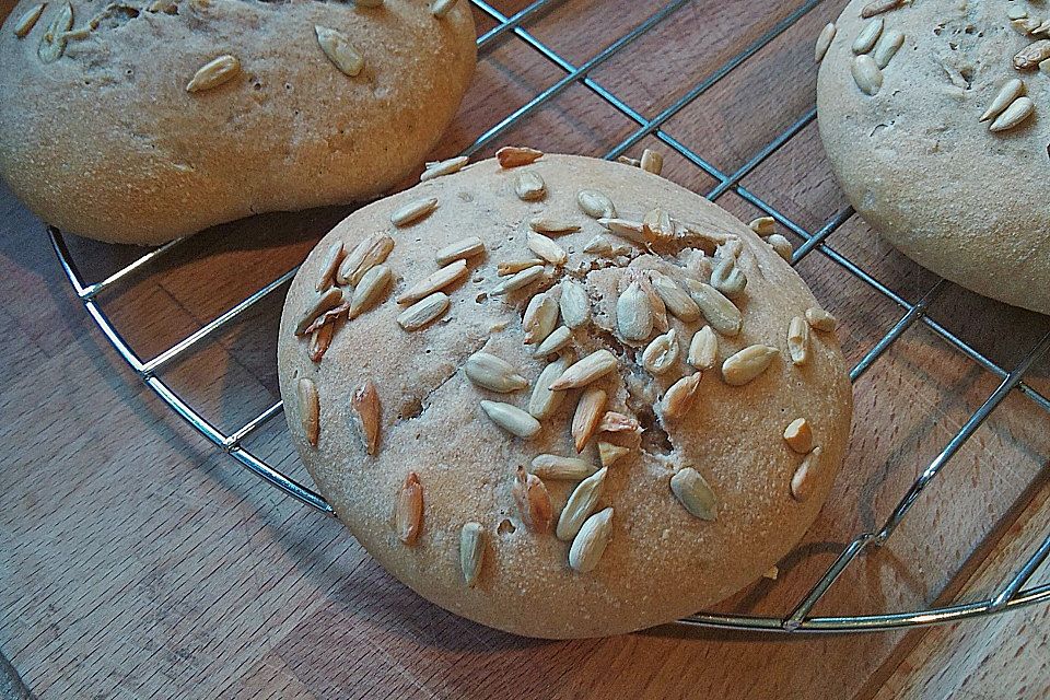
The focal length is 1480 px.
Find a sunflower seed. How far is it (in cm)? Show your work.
Position in the image: (366, 415)
Opposite edges: (365, 381), (371, 454)
Span in the image = √((371 − 365)² + (454 − 381)²) = 73 px
True span ≈ 1.2 cm
Distance = focal length × true span ÷ span in the image = 1480 × 1.2 ÷ 73 = 24.3 cm
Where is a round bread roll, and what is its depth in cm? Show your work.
Position in the image: (562, 394)
Opposite edges: (282, 328), (838, 455)
Span in the image = √((838 − 282)² + (455 − 328)²) = 570 px
True span ≈ 9.6 cm
Distance = focal length × true span ÷ span in the image = 1480 × 9.6 ÷ 570 = 24.9 cm
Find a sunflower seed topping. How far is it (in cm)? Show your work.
Position in the image: (581, 505)
Opposite edges: (559, 538), (605, 467)
Span in the image = √((605 − 559)² + (538 − 467)²) = 85 px
True span ≈ 1.4 cm
Distance = focal length × true span ÷ span in the image = 1480 × 1.4 ÷ 85 = 24.4 cm
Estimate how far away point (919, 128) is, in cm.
29.1
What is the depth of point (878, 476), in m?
0.29
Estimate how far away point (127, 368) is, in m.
0.30
